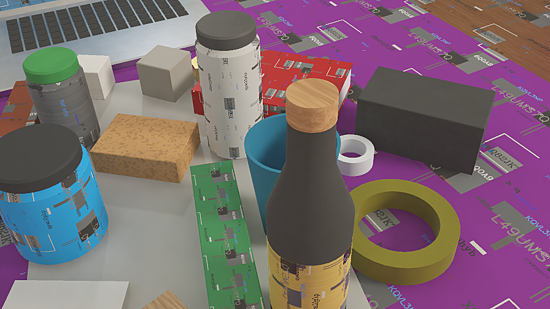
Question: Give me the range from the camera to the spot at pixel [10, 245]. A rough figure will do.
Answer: Roughly 0.54 m.

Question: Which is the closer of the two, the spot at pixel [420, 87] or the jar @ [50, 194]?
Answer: The jar @ [50, 194] is closest.

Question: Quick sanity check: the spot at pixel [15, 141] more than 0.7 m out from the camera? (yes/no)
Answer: No

